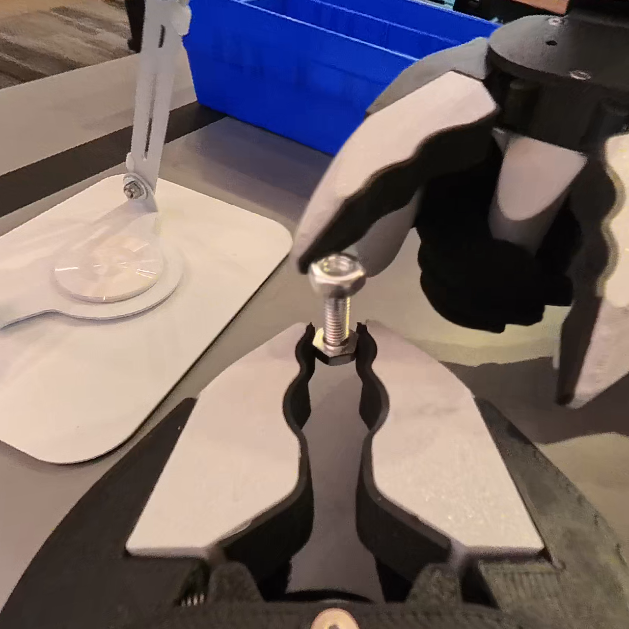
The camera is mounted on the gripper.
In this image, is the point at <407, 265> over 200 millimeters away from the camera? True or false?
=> true
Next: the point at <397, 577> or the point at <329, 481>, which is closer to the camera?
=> the point at <397, 577>
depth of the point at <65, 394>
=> 208 millimeters
